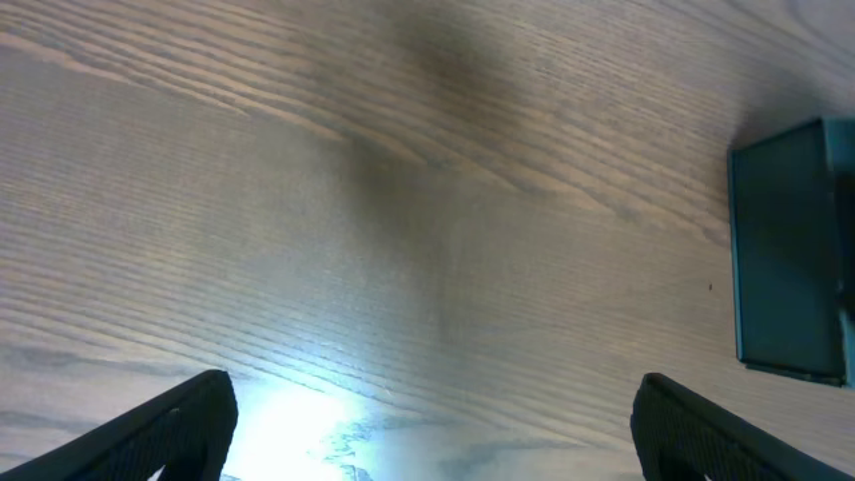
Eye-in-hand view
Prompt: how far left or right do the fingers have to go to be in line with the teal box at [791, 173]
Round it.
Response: Best guess: 26cm right.

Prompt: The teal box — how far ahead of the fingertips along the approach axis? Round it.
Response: Estimated 23cm.

